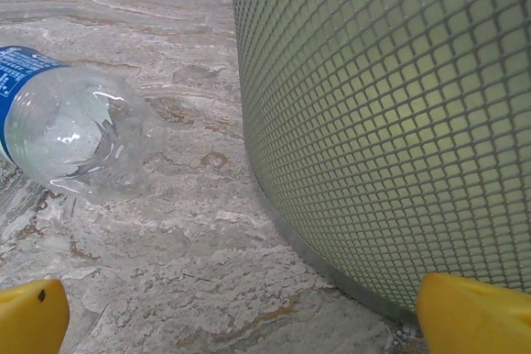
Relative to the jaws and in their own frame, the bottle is 6.9 centimeters left, 2.4 centimeters up and 6.6 centimeters forward.
